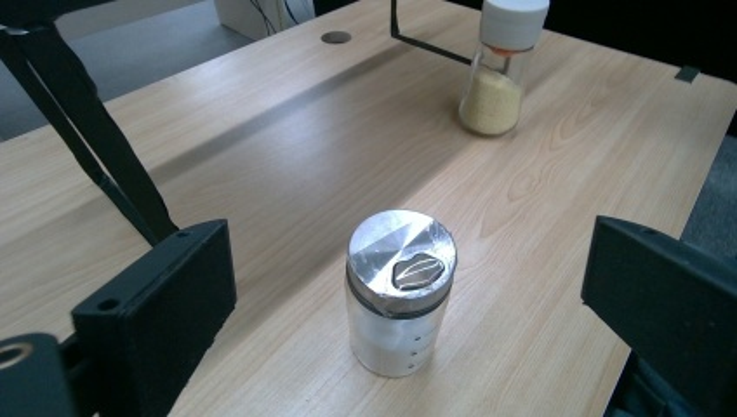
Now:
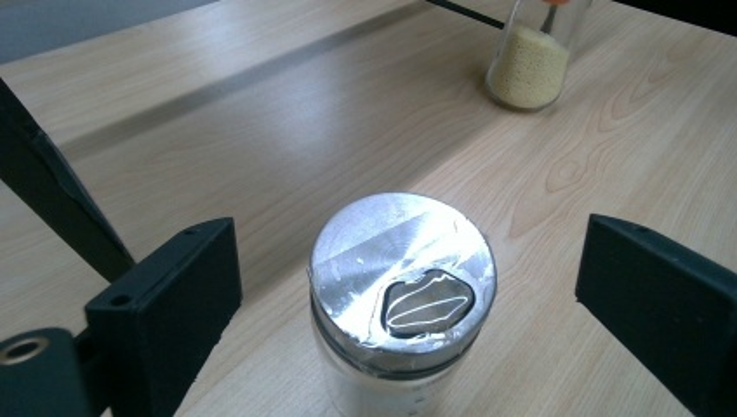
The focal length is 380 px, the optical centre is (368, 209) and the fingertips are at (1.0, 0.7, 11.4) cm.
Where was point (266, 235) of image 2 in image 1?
[296, 246]
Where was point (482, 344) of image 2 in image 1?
[461, 314]
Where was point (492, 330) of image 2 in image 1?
[469, 304]
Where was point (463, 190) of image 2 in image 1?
[444, 203]
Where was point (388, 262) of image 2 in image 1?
[393, 251]
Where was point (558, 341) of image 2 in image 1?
[517, 309]
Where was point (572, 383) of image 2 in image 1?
[527, 337]
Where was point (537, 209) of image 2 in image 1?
[502, 214]
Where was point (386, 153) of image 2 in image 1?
[382, 177]
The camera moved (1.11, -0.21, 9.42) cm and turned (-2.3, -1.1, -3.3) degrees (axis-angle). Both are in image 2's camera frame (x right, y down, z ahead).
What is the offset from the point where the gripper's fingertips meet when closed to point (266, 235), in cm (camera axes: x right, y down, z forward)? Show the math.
Same point in image 1: (296, 246)
Lens distortion: small
Corrected for the turn = (296, 246) rotated by (2.3, 1.1, 3.3) degrees = (302, 227)
Parallax in x = 302 - 266 = 36 px
Pixels from centre = 302 - 368 = -66 px
Depth = (focal length * move right - pixels from centre * move ahead) / parallax = (380 * 1.11 - (-66) * 9.42) / 36 = (421.8 - (-621.72)) / 36 = 1043.52 / 36 = 29.0 cm
Right of the camera = (x - centre x) * depth / focal length = (266 - 368) * 29.0 / 380 = -7.8 cm
Down from the camera = (y - centre y) * depth / focal length = (235 - 209) * 29.0 / 380 = 2.0 cm
From the fingertips = (right, down, depth) - fingertips = (-7.8, 2.0, 29.0) - (1.0, 0.7, 11.4) = (-8.8, 1.3, 17.6) cm
Between the fingers? no
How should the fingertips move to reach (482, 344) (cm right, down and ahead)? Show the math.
Same point in image 1: (461, 314)
Lens distortion: small
Corrected for the turn = (461, 314) rotated by (2.3, 1.1, 3.3) degrees = (462, 304)
Parallax in y = 304 - 344 = -40 px
Pixels from centre = 304 - 209 = 95 px
Depth = (focal length * move down - pixels from centre * move ahead) / parallax = (380 * (-0.21) - 95 * 9.42) / (-40) = (-79.8 - 894.9) / (-40) = -974.7 / (-40) = 24.4 cm
Right of the camera ~ 7.4 cm
Down from the camera ~ 8.8 cm
From the fingertips = (right, down, depth) - fingertips = (7.4, 8.8, 24.4) - (1.0, 0.7, 11.4) = (6.4, 8.1, 13.0) cm
Between the fingers? no
